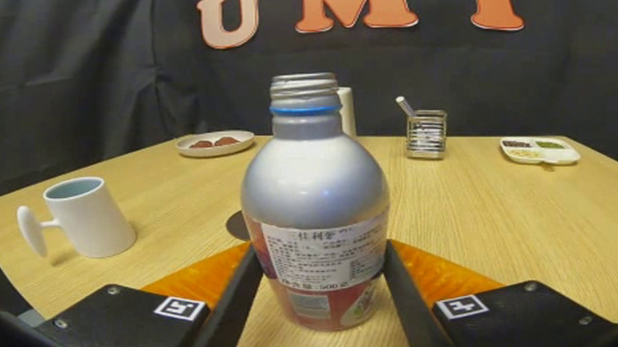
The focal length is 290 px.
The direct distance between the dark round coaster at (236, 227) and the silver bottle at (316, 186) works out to 0.267 m.
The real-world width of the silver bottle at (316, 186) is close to 0.060 m.
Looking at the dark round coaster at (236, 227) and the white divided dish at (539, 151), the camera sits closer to the dark round coaster.
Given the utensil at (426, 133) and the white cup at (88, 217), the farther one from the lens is the utensil.
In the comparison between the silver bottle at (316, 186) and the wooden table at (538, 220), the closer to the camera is the silver bottle.
